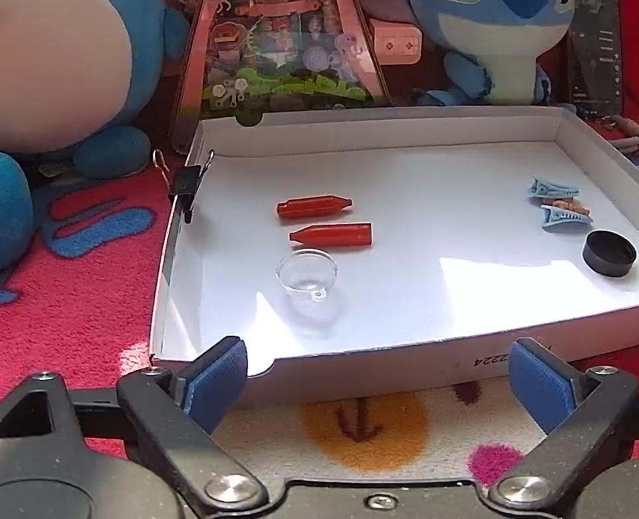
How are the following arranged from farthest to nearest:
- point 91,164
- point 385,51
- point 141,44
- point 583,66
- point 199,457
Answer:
point 583,66
point 385,51
point 91,164
point 141,44
point 199,457

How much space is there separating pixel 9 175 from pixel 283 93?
211 mm

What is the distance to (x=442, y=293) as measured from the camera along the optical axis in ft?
0.834

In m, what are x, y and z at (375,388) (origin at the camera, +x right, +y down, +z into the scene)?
(0.023, 0.054, 0.203)

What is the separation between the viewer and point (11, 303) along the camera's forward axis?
246 mm

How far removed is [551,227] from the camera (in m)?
0.297

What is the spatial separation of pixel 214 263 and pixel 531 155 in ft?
0.852

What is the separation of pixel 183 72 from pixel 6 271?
19.2cm

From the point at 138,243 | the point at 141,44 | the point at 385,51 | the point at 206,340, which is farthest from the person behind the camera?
the point at 385,51

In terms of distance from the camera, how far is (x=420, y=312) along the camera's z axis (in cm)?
24.4

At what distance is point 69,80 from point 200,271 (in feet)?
0.548

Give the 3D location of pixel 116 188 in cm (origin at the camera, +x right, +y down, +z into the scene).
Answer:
(-15.0, -4.9, 34.3)

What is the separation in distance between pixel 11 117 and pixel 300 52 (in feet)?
0.726

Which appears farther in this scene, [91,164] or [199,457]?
[91,164]

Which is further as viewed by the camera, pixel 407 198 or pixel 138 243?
pixel 407 198

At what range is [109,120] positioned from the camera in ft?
1.108

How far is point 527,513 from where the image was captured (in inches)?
2.18

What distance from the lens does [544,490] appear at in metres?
0.059

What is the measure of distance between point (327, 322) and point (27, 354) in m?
0.157

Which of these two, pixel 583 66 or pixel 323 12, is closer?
pixel 323 12

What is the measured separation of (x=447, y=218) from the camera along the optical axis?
0.306m

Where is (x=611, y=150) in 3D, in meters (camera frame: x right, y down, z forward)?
(0.215, -0.079, 0.317)

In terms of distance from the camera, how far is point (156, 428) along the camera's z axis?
0.080 metres
